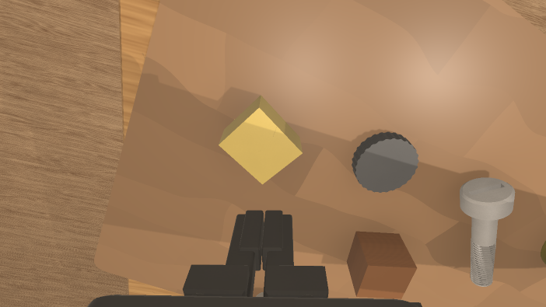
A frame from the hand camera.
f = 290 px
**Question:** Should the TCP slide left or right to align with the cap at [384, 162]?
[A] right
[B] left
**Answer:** A

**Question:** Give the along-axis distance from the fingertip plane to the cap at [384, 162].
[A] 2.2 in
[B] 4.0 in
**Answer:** B

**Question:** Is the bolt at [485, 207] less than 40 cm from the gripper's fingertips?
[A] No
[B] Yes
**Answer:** B

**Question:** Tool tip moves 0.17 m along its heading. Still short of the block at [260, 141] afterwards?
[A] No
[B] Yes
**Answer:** A

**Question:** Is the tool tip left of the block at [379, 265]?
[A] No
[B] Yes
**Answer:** B

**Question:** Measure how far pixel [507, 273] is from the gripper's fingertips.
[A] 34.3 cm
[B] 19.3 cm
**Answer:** A

